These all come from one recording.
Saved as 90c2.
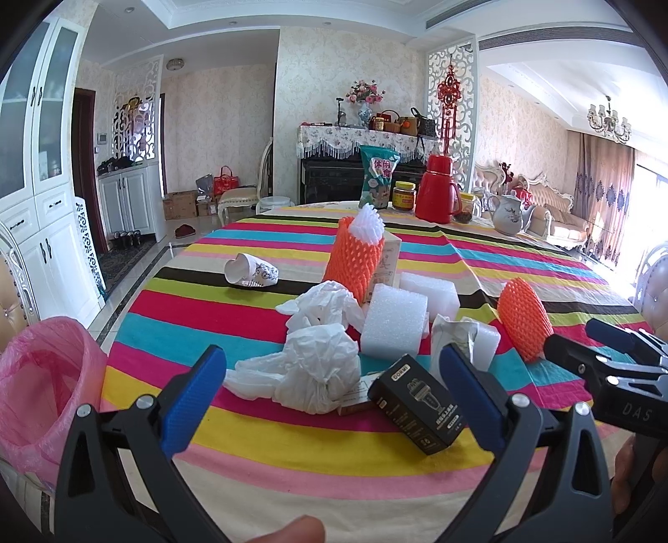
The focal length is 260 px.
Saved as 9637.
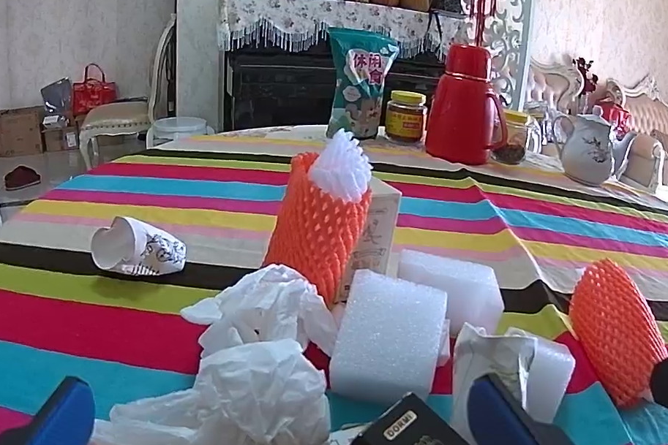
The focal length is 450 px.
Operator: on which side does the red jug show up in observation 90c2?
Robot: right
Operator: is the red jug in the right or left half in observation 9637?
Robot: right
